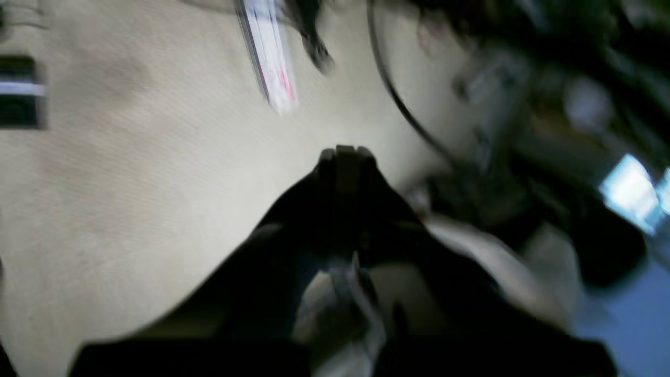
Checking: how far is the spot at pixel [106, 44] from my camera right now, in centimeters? 39.7
